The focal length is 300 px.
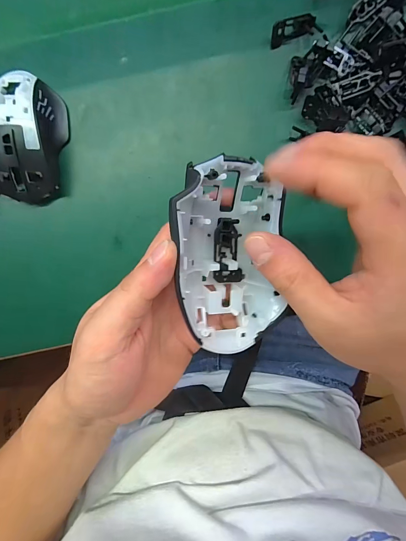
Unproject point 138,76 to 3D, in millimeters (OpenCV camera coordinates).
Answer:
(-62, -189, 292)

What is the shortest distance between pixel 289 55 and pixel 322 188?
0.220 meters

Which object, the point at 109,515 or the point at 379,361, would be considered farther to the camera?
the point at 109,515

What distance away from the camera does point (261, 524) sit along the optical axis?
0.786 ft

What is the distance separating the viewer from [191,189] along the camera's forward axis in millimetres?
164

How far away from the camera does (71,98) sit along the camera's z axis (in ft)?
0.955

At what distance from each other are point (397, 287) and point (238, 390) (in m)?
0.241

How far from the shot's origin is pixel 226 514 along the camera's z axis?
0.810 feet

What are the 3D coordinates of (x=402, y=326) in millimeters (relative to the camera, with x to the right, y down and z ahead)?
(101, 29, 152)

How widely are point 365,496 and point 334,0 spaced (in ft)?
1.490

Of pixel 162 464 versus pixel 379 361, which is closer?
pixel 379 361

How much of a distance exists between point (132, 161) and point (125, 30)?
0.120 m

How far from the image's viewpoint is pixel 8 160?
270 millimetres

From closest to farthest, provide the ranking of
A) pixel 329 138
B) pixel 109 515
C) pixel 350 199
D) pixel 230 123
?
pixel 350 199, pixel 329 138, pixel 109 515, pixel 230 123

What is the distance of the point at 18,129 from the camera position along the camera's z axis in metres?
0.262

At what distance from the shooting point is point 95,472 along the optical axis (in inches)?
12.53

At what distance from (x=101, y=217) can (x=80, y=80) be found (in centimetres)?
13.1

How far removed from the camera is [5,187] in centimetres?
28.9

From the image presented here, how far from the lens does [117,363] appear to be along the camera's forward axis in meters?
0.165

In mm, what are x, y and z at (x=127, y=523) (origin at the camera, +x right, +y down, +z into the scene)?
(-59, 196, 232)

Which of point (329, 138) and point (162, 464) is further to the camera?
point (162, 464)

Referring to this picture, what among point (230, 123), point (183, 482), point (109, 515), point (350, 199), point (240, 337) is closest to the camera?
point (350, 199)

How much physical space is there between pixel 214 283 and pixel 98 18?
0.283m
